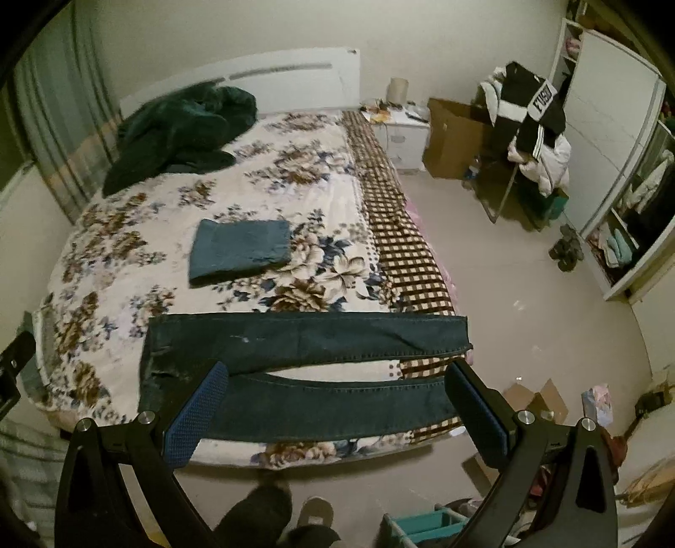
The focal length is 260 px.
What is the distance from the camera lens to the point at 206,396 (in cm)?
9.9

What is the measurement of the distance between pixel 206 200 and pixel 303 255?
498mm

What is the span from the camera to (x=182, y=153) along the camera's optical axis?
931 millimetres

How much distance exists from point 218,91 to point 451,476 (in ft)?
7.197

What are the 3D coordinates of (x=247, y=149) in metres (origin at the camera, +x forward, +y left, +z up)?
(1.080, 0.417, 0.660)

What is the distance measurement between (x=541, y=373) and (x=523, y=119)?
1.348 m

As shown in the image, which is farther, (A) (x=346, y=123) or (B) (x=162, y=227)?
(A) (x=346, y=123)

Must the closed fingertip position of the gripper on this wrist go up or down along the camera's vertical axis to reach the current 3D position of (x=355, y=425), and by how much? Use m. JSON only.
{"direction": "down", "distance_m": 0.256}

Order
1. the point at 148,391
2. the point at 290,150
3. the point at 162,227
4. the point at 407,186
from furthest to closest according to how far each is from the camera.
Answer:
the point at 407,186
the point at 290,150
the point at 162,227
the point at 148,391

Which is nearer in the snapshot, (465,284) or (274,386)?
(274,386)

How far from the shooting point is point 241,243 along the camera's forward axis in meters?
0.709

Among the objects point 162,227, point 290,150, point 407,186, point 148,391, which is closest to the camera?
point 148,391

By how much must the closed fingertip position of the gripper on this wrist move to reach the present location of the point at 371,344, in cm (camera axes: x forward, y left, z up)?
(43.7, -8.3, -9.3)

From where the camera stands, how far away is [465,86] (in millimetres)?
1297

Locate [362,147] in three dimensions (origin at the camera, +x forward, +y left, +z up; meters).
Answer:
(1.068, -0.132, 0.635)

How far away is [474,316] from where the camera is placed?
1.114m

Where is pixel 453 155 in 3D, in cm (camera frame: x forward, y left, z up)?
(147.4, -81.9, 88.9)

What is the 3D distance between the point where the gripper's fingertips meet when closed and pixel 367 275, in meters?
0.548

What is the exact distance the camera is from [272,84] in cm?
119.8

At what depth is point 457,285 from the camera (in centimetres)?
121.3

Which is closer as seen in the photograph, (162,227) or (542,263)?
(162,227)

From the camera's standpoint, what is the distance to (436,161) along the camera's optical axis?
158.0 centimetres

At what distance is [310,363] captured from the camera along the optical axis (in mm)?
547

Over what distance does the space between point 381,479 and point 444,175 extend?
1.855 metres

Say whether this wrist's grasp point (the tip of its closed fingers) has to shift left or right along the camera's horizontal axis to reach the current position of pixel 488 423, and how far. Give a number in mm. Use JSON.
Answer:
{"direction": "right", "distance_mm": 59}

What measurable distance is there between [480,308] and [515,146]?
0.922 metres

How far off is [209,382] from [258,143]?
128.6 centimetres
